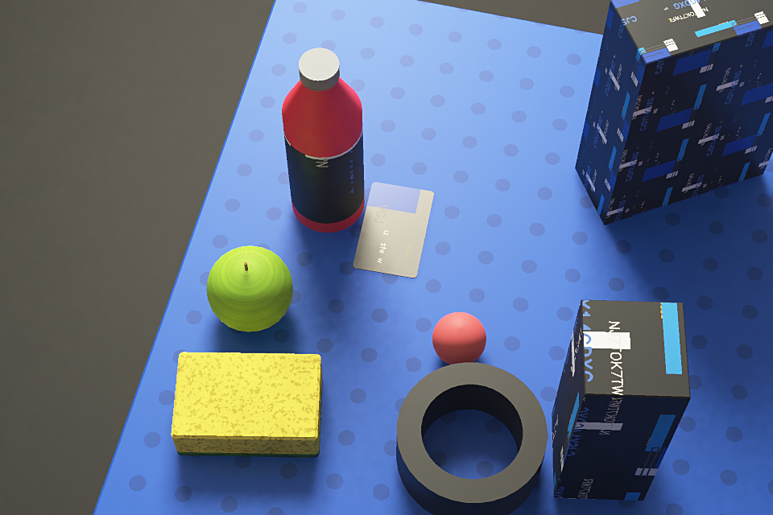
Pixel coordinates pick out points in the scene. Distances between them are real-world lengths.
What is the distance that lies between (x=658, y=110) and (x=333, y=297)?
303 millimetres

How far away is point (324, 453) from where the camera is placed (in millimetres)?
1105

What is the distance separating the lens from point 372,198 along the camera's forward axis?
121.7 cm

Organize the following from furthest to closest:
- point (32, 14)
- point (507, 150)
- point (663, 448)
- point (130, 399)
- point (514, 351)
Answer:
point (32, 14), point (130, 399), point (507, 150), point (514, 351), point (663, 448)

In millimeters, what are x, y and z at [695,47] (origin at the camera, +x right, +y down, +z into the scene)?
(220, -150, 1015)

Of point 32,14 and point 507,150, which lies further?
point 32,14

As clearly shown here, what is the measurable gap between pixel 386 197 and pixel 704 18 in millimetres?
321

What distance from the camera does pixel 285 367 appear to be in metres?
1.099

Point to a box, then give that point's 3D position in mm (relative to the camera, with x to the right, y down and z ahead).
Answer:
[618,398], at (150, 91, 921)

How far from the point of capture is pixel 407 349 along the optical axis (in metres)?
1.148

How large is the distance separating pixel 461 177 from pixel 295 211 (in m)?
0.147

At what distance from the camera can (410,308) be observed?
116.6 cm

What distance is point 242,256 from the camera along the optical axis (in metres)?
1.119

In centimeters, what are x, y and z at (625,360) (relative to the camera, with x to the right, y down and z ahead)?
(15.5, 6.7, 92.9)

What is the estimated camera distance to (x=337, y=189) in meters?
1.145

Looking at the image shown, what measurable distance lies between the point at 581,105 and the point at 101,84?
970 mm

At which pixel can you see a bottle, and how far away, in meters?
(324, 145), 1.087 meters

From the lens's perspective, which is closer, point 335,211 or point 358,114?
point 358,114

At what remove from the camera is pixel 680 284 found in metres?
1.177
